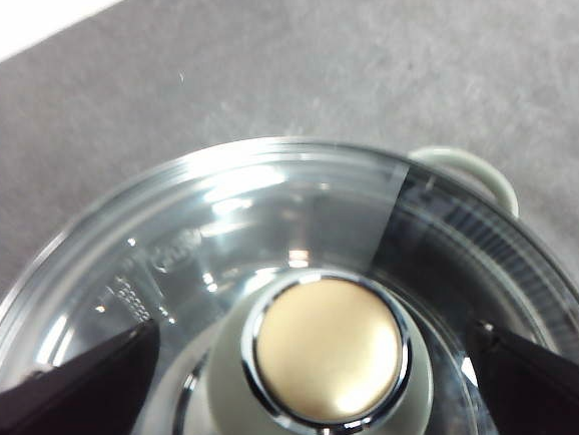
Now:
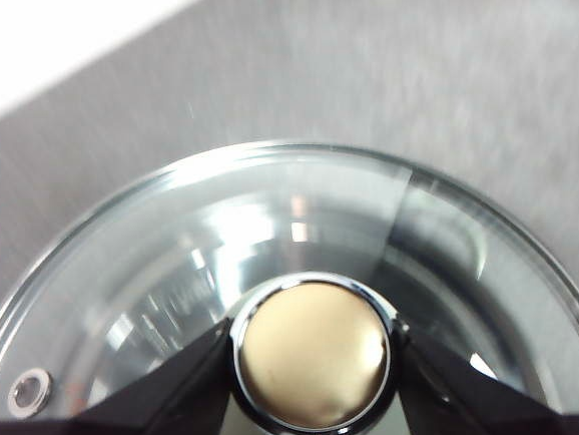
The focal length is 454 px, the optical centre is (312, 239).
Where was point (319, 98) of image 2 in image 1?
[320, 67]
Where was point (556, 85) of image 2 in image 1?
[571, 60]
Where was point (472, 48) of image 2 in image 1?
[482, 21]
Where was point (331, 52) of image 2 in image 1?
[333, 21]
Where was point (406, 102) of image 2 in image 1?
[414, 73]
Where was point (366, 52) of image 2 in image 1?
[370, 22]
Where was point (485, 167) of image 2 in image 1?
[499, 141]
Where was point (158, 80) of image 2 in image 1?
[147, 45]
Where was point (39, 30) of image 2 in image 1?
out of view
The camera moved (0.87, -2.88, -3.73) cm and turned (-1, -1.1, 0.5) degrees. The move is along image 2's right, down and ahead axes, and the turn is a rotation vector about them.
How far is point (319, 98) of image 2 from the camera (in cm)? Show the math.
Match in image 1: (320, 67)
Lens distortion: small
With the camera's turn undone = (320, 67) rotated by (1, 1.1, -0.5) degrees = (327, 58)
Parallax in y = 58 - 98 = -40 px
Pixels from centre = 58 - 239 = -181 px
Depth = (focal length × move down - pixels from centre × move ahead) / parallax = (454 × (-2.88) - (-181) × (-3.73)) / (-40) = (-1307.52 - 675.13) / (-40) = -1982.65 / (-40) = 49.6 cm
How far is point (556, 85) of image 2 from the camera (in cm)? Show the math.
Match in image 1: (571, 60)
Lens distortion: small
With the camera's turn undone = (571, 60) rotated by (1, 1.1, -0.5) degrees = (583, 46)
Parallax in y = 46 - 85 = -39 px
Pixels from centre = 46 - 239 = -193 px
Depth = (focal length × move down - pixels from centre × move ahead) / parallax = (454 × (-2.88) - (-193) × (-3.73)) / (-39) = (-1307.52 - 719.89) / (-39) = -2027.41 / (-39) = 52.0 cm
